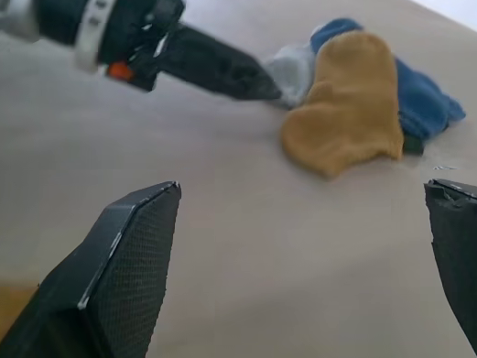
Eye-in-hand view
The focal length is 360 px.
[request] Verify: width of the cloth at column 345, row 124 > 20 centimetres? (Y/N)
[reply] N
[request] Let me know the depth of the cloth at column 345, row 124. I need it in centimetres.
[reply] Roughly 28.7 centimetres
